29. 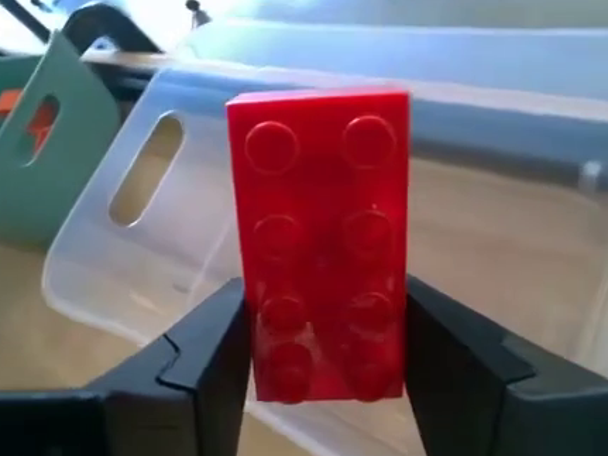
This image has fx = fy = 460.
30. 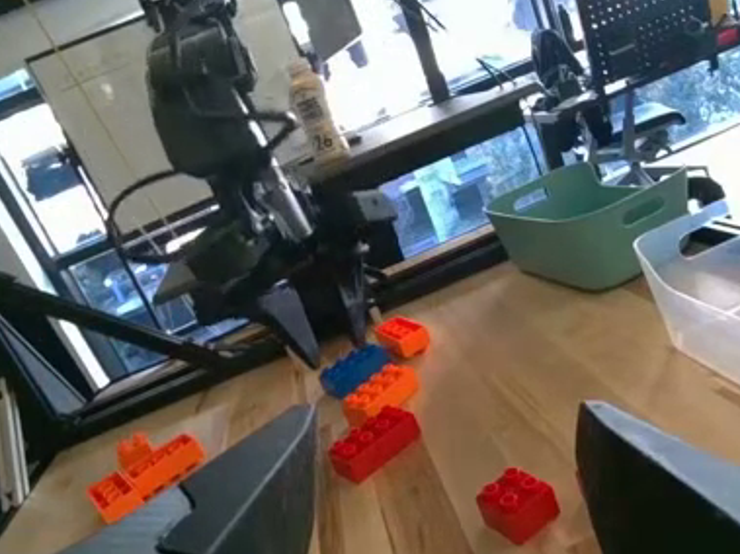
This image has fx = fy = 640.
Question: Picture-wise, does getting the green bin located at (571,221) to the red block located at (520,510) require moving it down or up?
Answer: Down

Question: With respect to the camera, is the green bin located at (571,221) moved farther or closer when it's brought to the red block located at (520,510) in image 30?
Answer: Closer

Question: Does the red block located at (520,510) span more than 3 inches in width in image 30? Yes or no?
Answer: No

